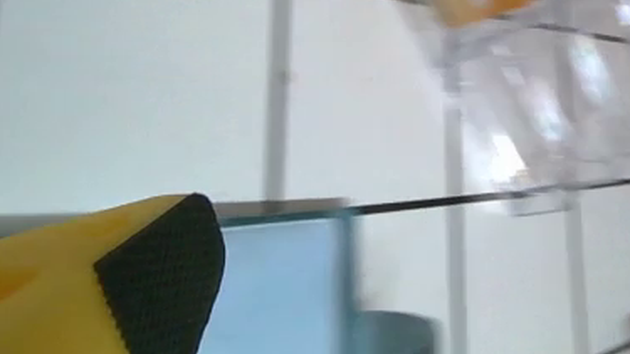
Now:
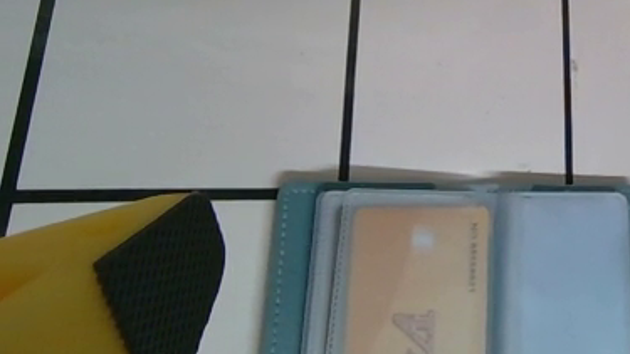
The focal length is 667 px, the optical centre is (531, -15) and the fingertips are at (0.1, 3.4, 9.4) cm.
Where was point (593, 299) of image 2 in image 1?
[291, 340]
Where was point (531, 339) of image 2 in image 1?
out of view
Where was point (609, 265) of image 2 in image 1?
[312, 300]
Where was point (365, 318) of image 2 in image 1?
out of view
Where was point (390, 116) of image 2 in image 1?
[36, 144]
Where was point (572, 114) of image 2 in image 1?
[284, 133]
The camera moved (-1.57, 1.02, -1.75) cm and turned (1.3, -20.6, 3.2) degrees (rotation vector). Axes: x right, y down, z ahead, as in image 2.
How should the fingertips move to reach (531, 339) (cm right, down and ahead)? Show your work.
In image 1: out of view, so can't triangulate
Depth ≈ 25.4 cm
Right of the camera = (x − centre x) × depth / focal length = (531 − 531) × 25.4 / 667 = 0.0 cm
Down from the camera = (y − centre y) × depth / focal length = (339 − (-15)) × 25.4 / 667 = 13.5 cm
From the fingertips = (right, down, depth) − fingertips = (0.0, 13.5, 25.4) − (0.1, 3.4, 9.4) = (-0.1, 10.1, 16.0) cm
Between the fingers? no
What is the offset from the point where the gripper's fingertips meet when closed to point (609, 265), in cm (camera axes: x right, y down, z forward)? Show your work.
In image 1: (312, 300)
Lens distortion: small
Without the rotation = (312, 300) rotated by (-1.3, 20.6, -3.2) degrees = (576, 309)
Shift in y = 309 − 265 = 44 px
Pixels from centre = 309 − (-15) = 324 px
Depth = (focal length × move down − pixels from centre × move ahead) / shift = (667 × 1.02 − 324 × (-1.75)) / 44 = (680.34 − (-567)) / 44 = 1247.34 / 44 = 28.3 cm
Right of the camera = (x − centre x) × depth / focal length = (609 − 531) × 28.3 / 667 = 3.3 cm
Down from the camera = (y − centre y) × depth / focal length = (265 − (-15)) × 28.3 / 667 = 11.9 cm
From the fingertips = (right, down, depth) − fingertips = (3.3, 11.9, 28.3) − (0.1, 3.4, 9.4) = (3.2, 8.5, 18.9) cm
Between the fingers? no
